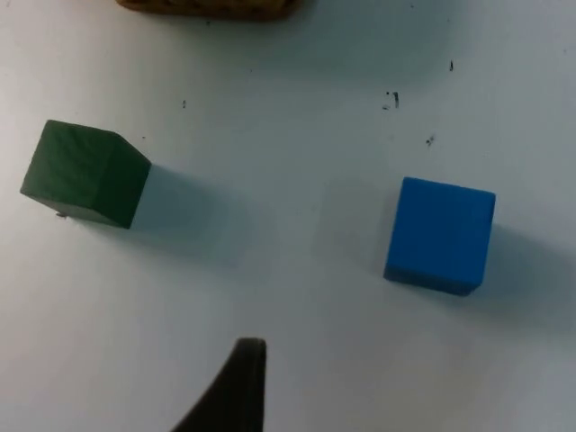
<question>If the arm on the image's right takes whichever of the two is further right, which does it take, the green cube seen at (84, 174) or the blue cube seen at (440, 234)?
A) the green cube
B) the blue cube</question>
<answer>B</answer>
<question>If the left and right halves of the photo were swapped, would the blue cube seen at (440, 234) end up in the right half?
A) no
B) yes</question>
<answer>A</answer>
